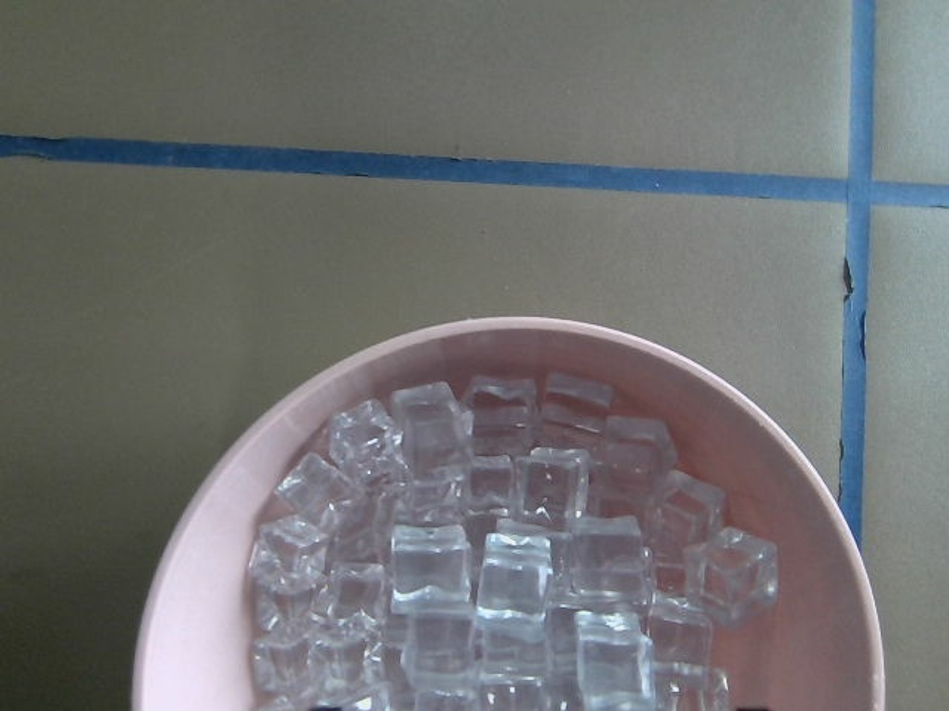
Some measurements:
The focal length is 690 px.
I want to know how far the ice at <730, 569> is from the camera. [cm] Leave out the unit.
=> 22.8
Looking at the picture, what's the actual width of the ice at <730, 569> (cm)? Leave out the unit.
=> 2.9
